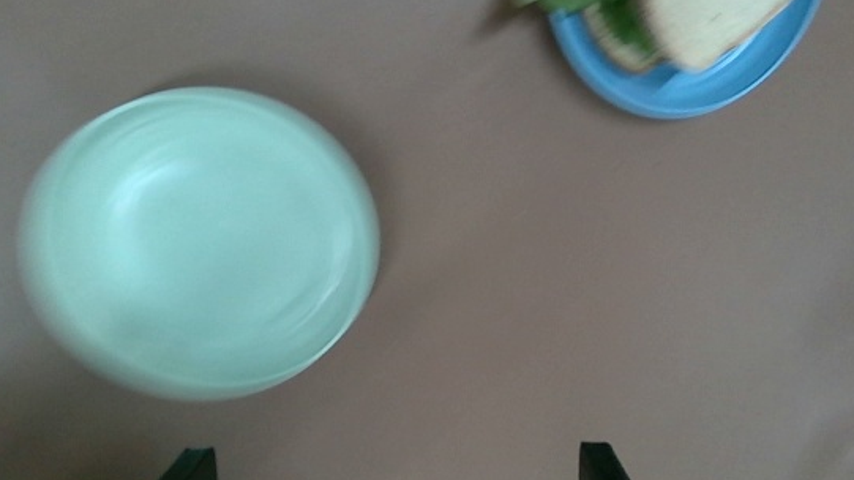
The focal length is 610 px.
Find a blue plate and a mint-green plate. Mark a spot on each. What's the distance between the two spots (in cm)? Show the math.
Blue plate: at (720, 87), depth ≈ 43.2 cm
Mint-green plate: at (201, 237), depth ≈ 39.5 cm
Difference across the image ≈ 36.9 cm
Depth difference = 43.2 - 39.5 = 3.7 cm
Straight-line distance = sqrt(difference across the image^2 + depth difference^2) = sqrt(36.9^2 + 3.7^2) = 37.1 cm
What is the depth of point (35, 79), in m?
0.353
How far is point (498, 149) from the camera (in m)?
0.428
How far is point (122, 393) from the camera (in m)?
0.424
